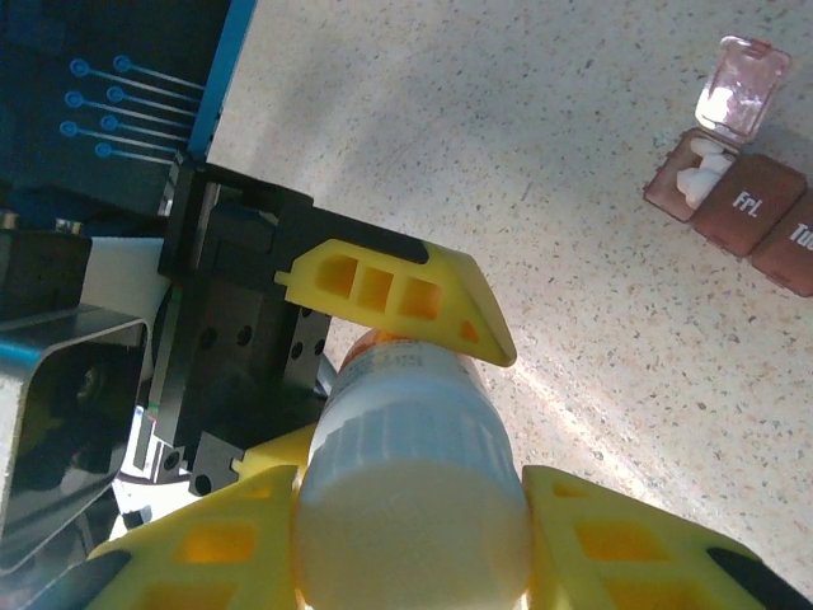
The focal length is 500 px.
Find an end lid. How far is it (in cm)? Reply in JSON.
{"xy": [738, 94], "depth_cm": 20.2}
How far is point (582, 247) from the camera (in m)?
0.286
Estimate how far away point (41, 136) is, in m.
0.561
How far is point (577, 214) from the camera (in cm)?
28.8
